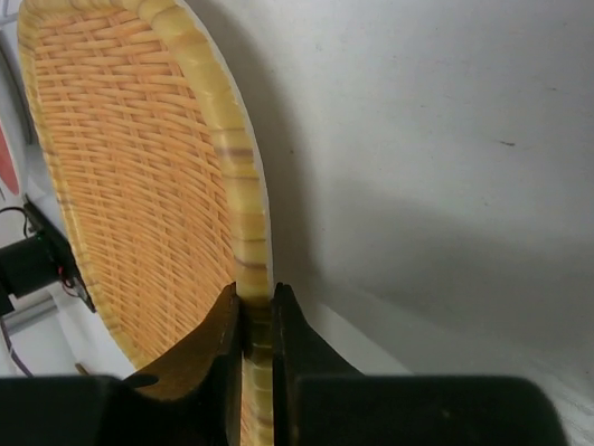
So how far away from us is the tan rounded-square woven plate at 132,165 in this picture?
20.2 centimeters from the camera.
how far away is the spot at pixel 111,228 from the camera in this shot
I'd say 24.6 centimeters.
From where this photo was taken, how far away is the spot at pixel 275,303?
Its depth is about 12.2 centimeters.
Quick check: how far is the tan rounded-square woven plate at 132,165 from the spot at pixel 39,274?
They're about 36.8 centimeters apart.
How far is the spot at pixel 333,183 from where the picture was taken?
Estimated at 11.9 centimeters.
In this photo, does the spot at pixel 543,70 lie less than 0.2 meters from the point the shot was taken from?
yep
